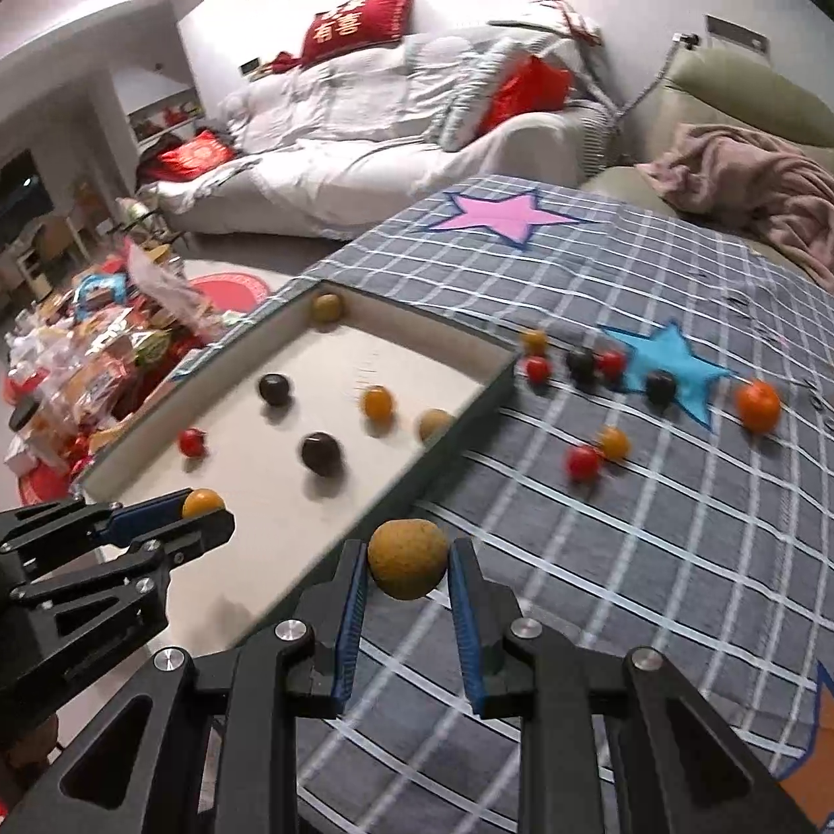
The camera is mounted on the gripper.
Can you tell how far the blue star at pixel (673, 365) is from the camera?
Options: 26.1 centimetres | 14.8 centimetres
26.1 centimetres
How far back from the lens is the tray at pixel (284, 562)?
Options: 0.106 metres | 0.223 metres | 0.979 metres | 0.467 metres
0.223 metres
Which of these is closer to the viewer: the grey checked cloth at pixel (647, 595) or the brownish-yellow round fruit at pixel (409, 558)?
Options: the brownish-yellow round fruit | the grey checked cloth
the brownish-yellow round fruit
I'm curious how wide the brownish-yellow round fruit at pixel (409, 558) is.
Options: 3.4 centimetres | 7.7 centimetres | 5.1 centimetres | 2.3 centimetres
2.3 centimetres
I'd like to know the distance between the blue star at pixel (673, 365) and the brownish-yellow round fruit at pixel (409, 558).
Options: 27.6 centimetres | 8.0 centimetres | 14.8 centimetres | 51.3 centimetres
27.6 centimetres
